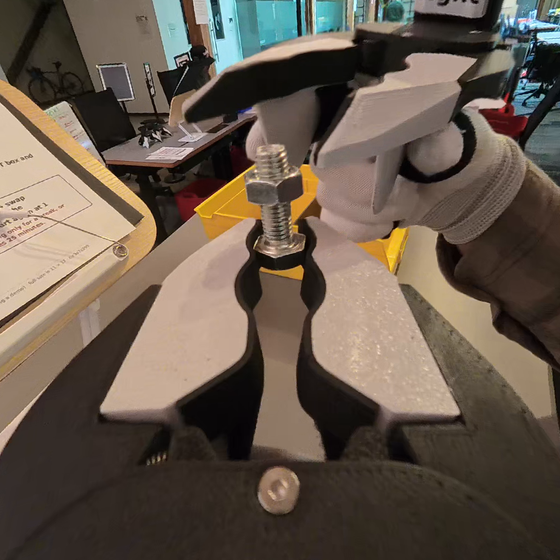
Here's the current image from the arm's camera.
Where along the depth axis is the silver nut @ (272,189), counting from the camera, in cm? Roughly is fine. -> 9 centimetres
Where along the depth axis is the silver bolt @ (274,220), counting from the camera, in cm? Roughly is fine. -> 10 centimetres
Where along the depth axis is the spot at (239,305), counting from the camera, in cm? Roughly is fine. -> 9 centimetres
